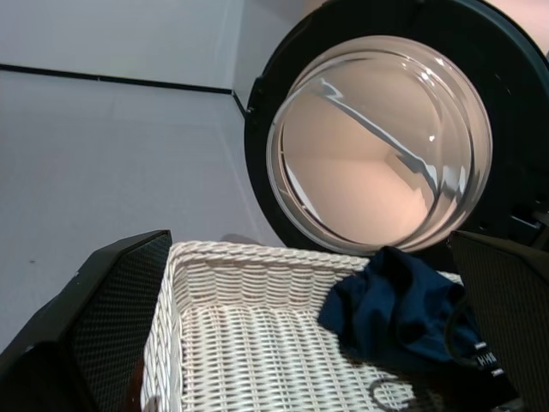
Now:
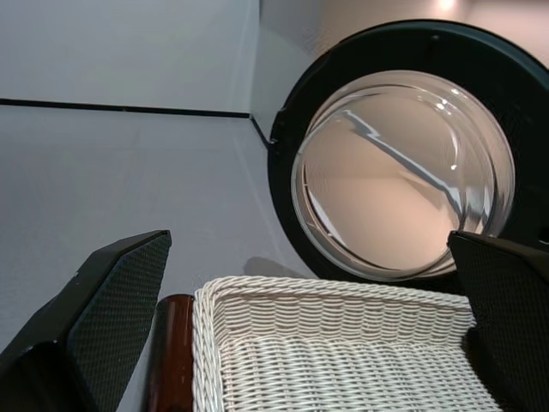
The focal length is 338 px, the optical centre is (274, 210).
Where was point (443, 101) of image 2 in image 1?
[427, 71]
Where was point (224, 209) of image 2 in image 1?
[201, 185]
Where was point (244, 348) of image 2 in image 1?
[207, 316]
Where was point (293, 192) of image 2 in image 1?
[268, 159]
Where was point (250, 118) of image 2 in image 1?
[232, 94]
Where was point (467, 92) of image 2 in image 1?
[451, 62]
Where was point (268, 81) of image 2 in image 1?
[252, 56]
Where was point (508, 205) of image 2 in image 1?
[483, 182]
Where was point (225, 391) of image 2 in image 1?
[184, 360]
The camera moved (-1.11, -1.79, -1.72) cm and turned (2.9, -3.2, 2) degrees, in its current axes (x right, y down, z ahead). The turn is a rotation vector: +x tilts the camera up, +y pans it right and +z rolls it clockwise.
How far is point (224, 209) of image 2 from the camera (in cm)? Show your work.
Match in image 1: (201, 185)
Lens distortion: small
With the camera's turn undone = (201, 185) rotated by (-2.9, 3.2, -2) degrees = (220, 205)
Parallax in x = 220 − 224 = -4 px, too small to triangulate
Estimated depth ≈ 114.9 cm
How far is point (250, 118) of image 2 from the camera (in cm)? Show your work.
Match in image 1: (232, 94)
Lens distortion: small
With the camera's turn undone = (232, 94) rotated by (-2.9, 3.2, -2) degrees = (248, 115)
Parallax in y = 115 − 118 = -3 px, too small to triangulate
Estimated depth ≈ 196.5 cm
